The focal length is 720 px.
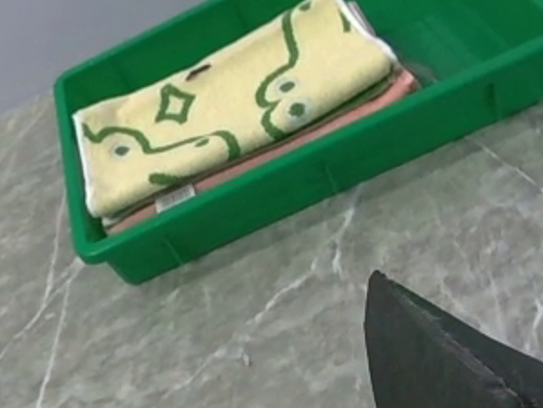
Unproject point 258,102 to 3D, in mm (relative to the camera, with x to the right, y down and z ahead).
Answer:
(-11, -77, 546)

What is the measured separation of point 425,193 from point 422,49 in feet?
0.507

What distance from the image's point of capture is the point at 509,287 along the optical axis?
44.7 cm

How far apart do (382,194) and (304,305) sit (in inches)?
4.02

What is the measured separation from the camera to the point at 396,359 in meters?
0.128

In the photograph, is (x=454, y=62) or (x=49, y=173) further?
(x=49, y=173)

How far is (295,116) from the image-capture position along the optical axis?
514 millimetres

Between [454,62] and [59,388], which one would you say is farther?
[454,62]

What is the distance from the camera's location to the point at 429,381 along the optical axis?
0.111m

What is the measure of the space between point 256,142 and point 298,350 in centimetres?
15.1

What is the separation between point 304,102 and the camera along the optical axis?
51.6 centimetres

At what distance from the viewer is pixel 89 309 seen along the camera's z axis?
0.538 metres

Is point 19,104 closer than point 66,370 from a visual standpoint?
No

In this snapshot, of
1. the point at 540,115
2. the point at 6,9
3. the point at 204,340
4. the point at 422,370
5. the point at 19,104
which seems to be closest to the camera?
the point at 422,370

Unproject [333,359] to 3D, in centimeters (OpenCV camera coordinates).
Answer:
(3.7, 9.7, 44.9)

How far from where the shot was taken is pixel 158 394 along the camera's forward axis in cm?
47.0

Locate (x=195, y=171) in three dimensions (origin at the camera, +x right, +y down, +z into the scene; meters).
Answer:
(-0.056, -0.023, 0.511)

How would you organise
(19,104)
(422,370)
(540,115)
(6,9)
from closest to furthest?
(422,370)
(540,115)
(6,9)
(19,104)

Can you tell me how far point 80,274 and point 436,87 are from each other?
12.01 inches

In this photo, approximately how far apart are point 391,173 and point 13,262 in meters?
0.326

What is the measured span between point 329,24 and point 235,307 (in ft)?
0.770

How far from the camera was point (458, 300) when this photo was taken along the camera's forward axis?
0.452m

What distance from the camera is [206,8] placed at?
648mm
